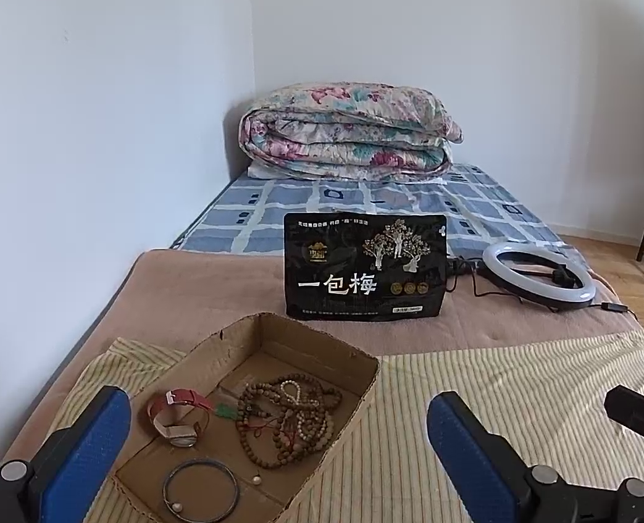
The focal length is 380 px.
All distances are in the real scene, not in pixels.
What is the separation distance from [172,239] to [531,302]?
75.3 cm

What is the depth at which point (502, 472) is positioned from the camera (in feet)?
0.215

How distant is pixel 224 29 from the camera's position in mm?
1050

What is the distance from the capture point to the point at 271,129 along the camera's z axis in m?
1.200

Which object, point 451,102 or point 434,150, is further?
point 451,102

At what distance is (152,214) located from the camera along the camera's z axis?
2.327ft

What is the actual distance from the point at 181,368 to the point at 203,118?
807 millimetres

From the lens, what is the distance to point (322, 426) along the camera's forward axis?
14.07 inches

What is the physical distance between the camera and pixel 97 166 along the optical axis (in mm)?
498

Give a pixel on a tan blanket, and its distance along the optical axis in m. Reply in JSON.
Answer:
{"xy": [200, 292], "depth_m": 0.588}

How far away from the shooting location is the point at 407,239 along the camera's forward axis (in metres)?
0.527

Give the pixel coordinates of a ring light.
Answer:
(539,275)

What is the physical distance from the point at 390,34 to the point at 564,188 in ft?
3.802

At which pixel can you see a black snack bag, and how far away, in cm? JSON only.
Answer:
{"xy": [365, 268], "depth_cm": 53.4}

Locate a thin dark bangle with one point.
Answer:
(201, 493)

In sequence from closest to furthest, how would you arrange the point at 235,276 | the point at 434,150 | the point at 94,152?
the point at 94,152
the point at 235,276
the point at 434,150

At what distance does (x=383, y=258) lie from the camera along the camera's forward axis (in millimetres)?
533

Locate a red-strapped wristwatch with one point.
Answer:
(178, 413)

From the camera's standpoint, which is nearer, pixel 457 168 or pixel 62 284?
pixel 62 284

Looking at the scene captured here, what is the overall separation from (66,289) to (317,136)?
941mm

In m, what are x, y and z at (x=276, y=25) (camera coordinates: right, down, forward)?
(-0.166, -1.037, 1.427)

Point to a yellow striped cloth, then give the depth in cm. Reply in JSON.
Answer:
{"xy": [397, 473], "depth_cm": 31.8}

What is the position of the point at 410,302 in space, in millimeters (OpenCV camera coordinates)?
(129, 57, 540)
